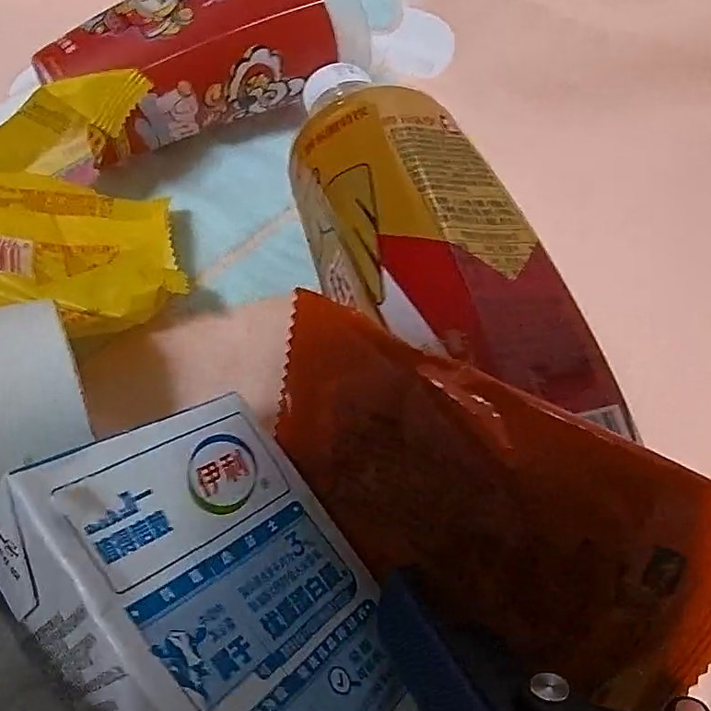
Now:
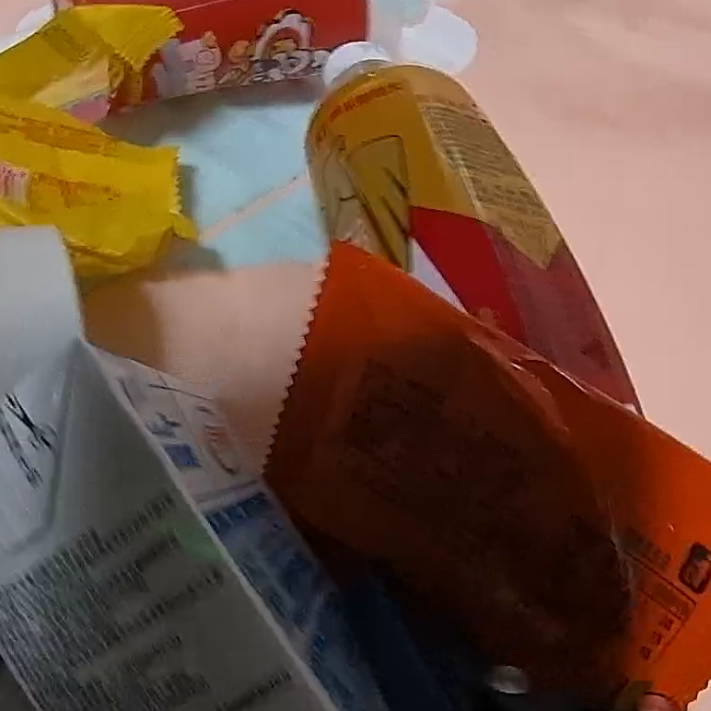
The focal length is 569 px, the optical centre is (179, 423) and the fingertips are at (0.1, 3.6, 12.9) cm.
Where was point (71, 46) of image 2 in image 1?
[53, 118]
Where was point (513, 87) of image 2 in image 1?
[491, 80]
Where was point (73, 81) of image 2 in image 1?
[60, 150]
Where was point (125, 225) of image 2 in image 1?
[119, 288]
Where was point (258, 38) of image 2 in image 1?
[231, 78]
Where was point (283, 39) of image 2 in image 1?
[255, 75]
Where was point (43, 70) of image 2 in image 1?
[32, 143]
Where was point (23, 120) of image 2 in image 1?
[21, 192]
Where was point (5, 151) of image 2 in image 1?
[7, 225]
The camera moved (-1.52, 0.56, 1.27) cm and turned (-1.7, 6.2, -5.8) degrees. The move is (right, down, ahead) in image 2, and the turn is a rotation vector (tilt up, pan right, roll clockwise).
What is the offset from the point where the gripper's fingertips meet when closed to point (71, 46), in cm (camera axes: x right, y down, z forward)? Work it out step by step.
Same point in image 1: (53, 118)
Lens distortion: too large to triangulate
Estimated depth: about 14.4 cm
Right of the camera: about -3.3 cm
Down from the camera: about -11.5 cm
From the fingertips = (right, down, depth) - fingertips = (-3.3, -11.5, 14.4) - (0.1, 3.6, 12.9) = (-3.4, -15.1, 1.5) cm
Between the fingers? no
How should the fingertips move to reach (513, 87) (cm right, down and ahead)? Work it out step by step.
Same point in image 1: (491, 80)
Lens distortion: noticeable, but triangulation still works here
With the camera's turn undone = (491, 80) rotated by (1.7, -6.2, 5.8) degrees = (452, 105)
Parallax in x = 452 - 513 = -61 px
Pixels from centre = 452 - 179 = 273 px
Depth = (focal length * move right - pixels from centre * move ahead) / parallax = (569 * (-1.52) - 273 * 1.27) / (-61) = (-864.88 - 346.71) / (-61) = -1211.59 / (-61) = 19.9 cm
Right of the camera: about 15.8 cm
Down from the camera: about -15.9 cm
From the fingertips = (right, down, depth) - fingertips = (15.8, -15.9, 19.9) - (0.1, 3.6, 12.9) = (15.7, -19.5, 7.0) cm
Between the fingers? no
